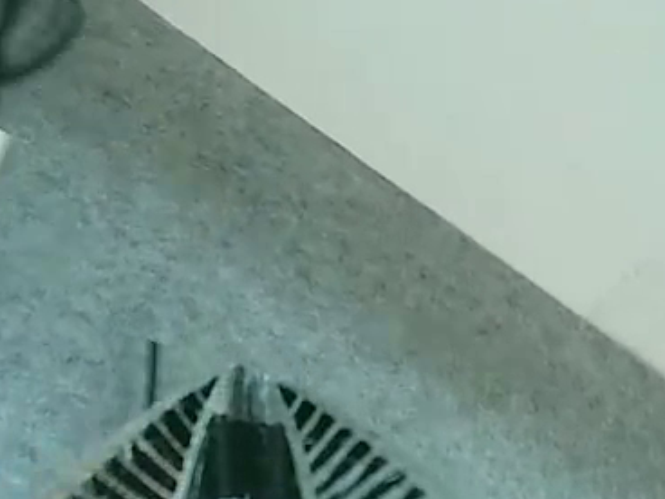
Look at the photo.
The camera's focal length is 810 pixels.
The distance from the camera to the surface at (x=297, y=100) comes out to forty-five centimetres.
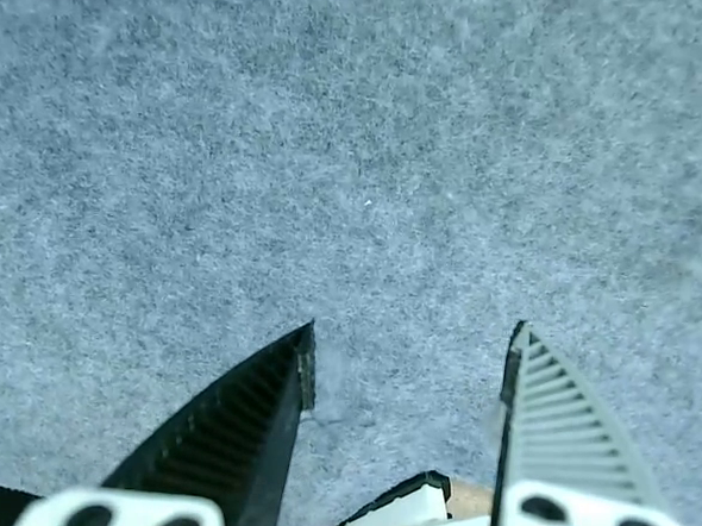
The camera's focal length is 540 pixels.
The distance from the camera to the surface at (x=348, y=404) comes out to twenty-three centimetres.
